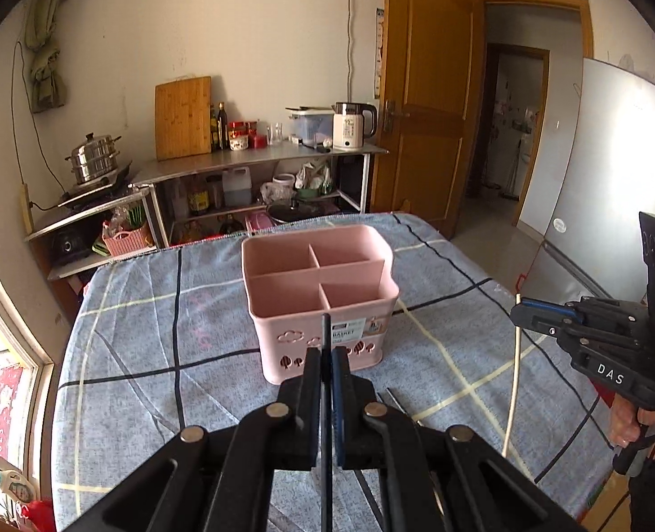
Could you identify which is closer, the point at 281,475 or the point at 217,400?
the point at 281,475

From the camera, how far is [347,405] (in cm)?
8.2

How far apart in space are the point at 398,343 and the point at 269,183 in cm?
134.5

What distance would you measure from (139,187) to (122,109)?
0.603 m

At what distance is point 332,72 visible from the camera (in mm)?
1354

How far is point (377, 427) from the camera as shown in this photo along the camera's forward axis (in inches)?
2.79

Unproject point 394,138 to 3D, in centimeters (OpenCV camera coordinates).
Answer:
(36.5, -70.1, 137.2)

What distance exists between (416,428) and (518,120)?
4.248m

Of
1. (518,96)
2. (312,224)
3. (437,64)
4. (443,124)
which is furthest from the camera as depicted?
(518,96)

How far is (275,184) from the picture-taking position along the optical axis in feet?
4.882

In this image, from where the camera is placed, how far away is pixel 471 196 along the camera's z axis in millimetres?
2969

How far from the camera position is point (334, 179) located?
1645 millimetres

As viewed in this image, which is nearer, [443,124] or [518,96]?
[443,124]

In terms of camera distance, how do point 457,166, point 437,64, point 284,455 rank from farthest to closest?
point 457,166, point 437,64, point 284,455

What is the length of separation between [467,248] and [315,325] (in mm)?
2059

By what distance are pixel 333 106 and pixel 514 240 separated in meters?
2.097

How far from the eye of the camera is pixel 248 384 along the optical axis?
0.289m

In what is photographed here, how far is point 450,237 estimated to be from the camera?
203.8 centimetres

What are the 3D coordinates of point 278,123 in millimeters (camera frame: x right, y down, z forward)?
(-267, -796, 1376)

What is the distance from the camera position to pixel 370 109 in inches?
44.95

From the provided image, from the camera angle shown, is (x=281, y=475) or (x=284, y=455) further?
(x=281, y=475)

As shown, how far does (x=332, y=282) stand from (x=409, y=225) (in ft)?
1.302

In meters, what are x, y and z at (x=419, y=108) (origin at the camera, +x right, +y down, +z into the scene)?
(0.511, -0.892, 1.309)
